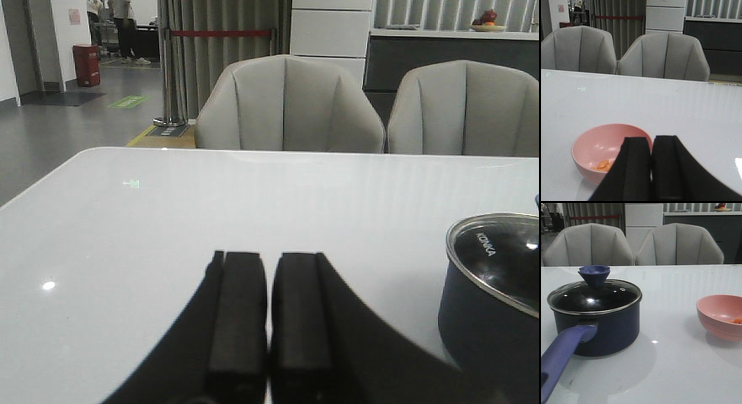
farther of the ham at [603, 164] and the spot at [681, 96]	spot at [681, 96]
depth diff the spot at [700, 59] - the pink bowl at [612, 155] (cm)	63.3
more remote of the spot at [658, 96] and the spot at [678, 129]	spot at [658, 96]
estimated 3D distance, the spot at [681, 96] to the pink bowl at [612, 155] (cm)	38.4
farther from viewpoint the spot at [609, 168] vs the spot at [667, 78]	spot at [667, 78]
